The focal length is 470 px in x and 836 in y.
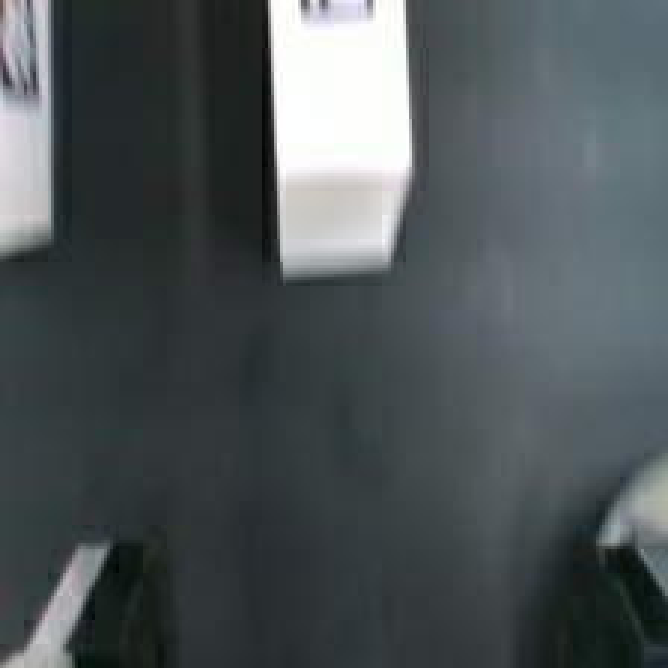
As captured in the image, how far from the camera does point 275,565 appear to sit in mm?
150

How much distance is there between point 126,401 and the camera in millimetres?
147

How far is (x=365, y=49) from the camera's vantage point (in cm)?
12.5

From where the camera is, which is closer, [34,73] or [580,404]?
[34,73]

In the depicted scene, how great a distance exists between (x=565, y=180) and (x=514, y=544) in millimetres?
73

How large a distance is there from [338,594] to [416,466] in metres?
0.034

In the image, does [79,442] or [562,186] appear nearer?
[79,442]

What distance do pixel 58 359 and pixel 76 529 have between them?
0.098 feet

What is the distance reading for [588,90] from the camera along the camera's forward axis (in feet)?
0.553

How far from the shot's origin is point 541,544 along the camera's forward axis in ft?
0.521

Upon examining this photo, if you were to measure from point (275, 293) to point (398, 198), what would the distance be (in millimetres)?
45

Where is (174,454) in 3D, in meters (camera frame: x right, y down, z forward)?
(-0.052, 0.022, 0.148)

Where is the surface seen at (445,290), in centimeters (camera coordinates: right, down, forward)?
(3.6, -0.7, 16.0)

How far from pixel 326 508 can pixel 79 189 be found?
0.096 m

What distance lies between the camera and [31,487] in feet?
0.470

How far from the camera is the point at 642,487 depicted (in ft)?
0.536

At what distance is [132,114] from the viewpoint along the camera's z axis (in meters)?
0.151

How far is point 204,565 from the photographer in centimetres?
14.7

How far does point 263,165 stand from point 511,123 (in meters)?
0.086

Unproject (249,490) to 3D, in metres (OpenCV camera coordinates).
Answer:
(-0.029, 0.029, 0.150)
